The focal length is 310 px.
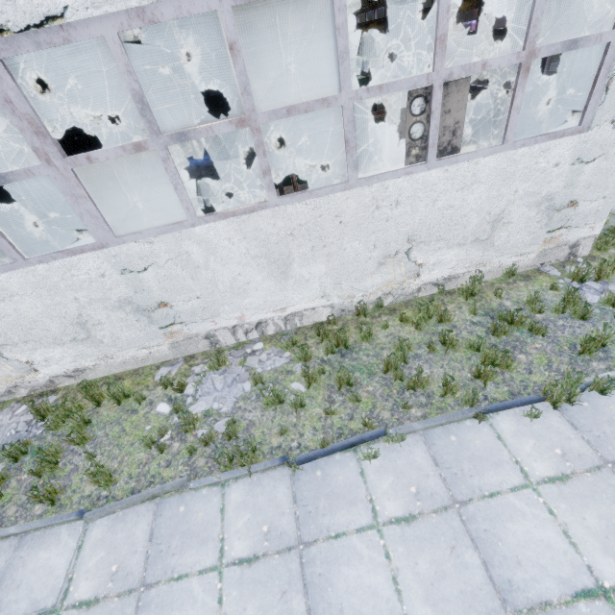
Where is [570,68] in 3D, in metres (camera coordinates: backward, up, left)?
(-20.91, 16.24, -17.87)

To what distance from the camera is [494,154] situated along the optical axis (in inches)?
199

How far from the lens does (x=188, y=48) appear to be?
2294 centimetres

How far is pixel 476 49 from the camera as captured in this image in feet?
27.6

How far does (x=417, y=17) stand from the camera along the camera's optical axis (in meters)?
4.34

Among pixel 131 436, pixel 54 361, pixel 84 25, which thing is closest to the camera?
pixel 84 25

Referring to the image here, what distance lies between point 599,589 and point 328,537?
2.79 m

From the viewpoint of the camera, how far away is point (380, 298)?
6.55 meters

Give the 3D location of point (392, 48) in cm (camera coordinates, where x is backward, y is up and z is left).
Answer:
(-2444, 2058, -676)

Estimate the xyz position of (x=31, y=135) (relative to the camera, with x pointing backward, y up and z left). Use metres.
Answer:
(-3.87, 2.17, 3.47)

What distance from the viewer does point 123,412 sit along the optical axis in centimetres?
580

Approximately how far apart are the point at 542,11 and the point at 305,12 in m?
26.3

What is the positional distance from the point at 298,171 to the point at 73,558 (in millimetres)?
11025

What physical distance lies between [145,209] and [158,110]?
2860mm

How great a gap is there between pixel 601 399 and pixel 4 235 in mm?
9134

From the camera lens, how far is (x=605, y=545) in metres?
3.34

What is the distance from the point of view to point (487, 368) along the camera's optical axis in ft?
16.0

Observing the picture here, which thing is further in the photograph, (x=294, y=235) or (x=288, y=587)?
(x=294, y=235)

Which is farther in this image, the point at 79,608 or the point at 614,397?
the point at 614,397

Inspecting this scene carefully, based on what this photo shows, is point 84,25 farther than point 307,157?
No

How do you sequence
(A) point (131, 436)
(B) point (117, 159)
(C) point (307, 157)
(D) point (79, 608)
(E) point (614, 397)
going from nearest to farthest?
(D) point (79, 608), (E) point (614, 397), (A) point (131, 436), (B) point (117, 159), (C) point (307, 157)

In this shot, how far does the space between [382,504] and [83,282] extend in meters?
5.74

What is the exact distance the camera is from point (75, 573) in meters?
4.00
